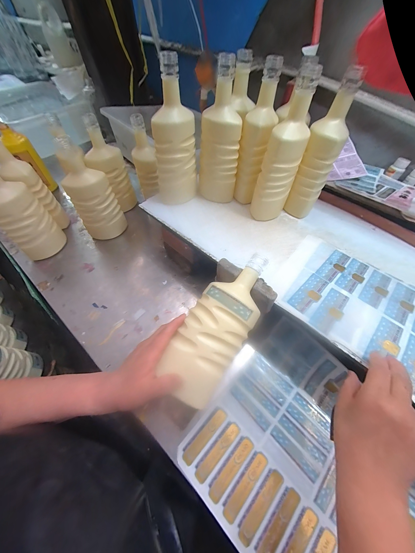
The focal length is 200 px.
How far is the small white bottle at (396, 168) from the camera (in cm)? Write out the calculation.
Edge pixels: (405, 158), (390, 177)
True size ≈ 7.1 cm
Size in pixels = √((405 - 390)² + (177 - 158)²) = 24 px
Distance = focal length × true size / size in pixels = 200 × 7.1 / 24 = 59.2 cm
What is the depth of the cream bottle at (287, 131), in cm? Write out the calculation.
Edge pixels: (316, 57), (262, 221)
True size ≈ 34.3 cm
Size in pixels = √((316 - 262)² + (221 - 57)²) = 173 px
Distance = focal length × true size / size in pixels = 200 × 34.3 / 173 = 39.7 cm
